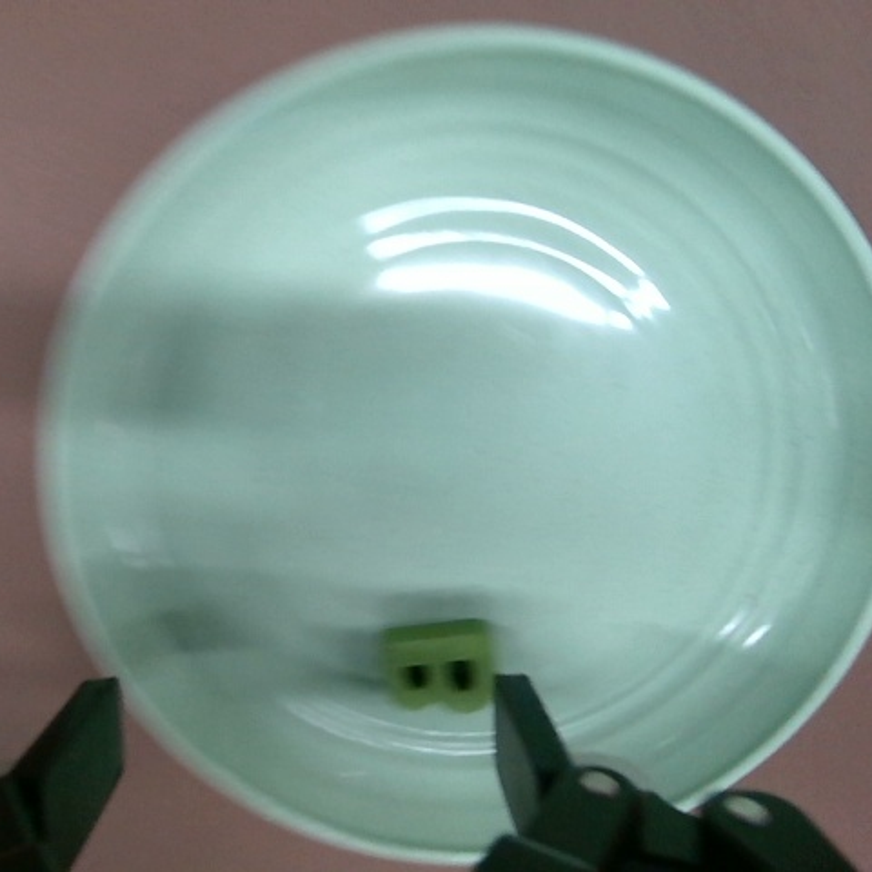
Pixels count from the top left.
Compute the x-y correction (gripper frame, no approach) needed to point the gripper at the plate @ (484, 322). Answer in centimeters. Go 4.3cm right and 8.7cm up.
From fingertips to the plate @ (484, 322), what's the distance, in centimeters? 9.8cm, roughly.
